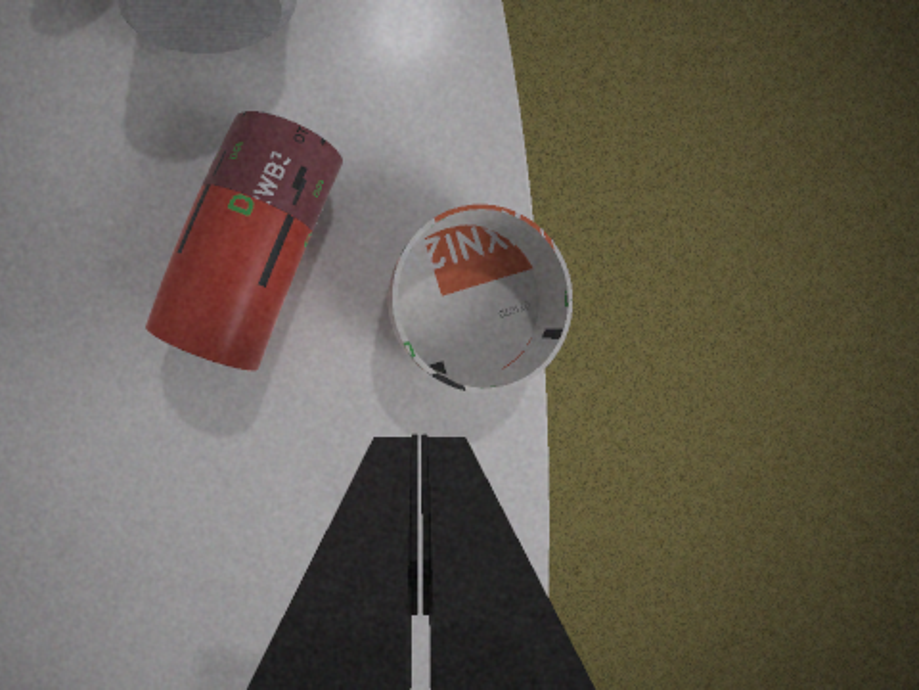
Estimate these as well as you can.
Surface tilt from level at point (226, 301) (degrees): 20
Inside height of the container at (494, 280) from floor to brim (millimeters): 18
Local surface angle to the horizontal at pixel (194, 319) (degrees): 1
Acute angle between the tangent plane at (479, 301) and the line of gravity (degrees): 90
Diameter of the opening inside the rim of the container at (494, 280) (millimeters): 47
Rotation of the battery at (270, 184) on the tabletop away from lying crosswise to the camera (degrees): 68
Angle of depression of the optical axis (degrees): 76
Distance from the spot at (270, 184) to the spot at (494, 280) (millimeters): 71
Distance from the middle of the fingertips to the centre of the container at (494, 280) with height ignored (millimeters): 42
